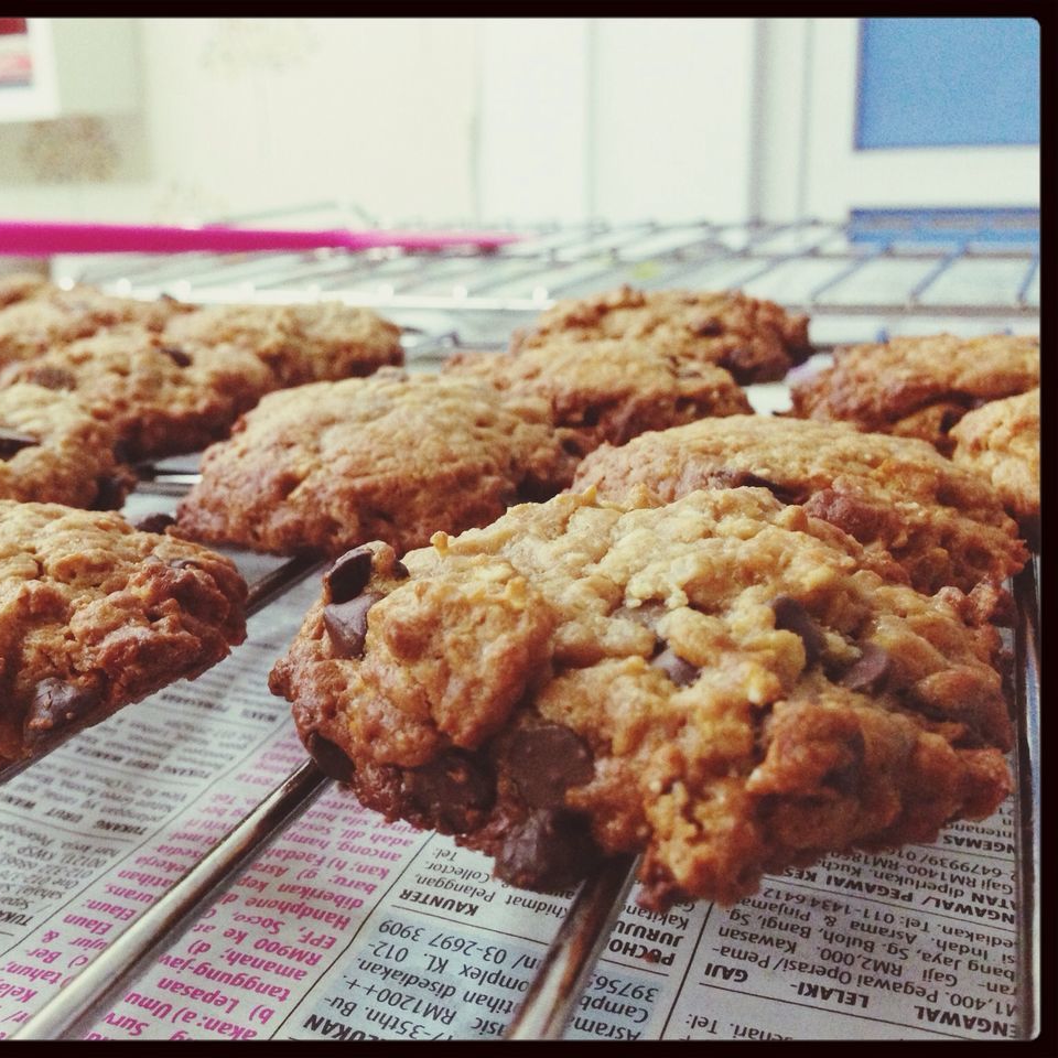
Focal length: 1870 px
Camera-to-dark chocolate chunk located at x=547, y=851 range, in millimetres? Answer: 171
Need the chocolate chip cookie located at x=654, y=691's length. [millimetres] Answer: 69
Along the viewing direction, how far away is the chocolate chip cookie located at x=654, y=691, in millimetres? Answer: 174
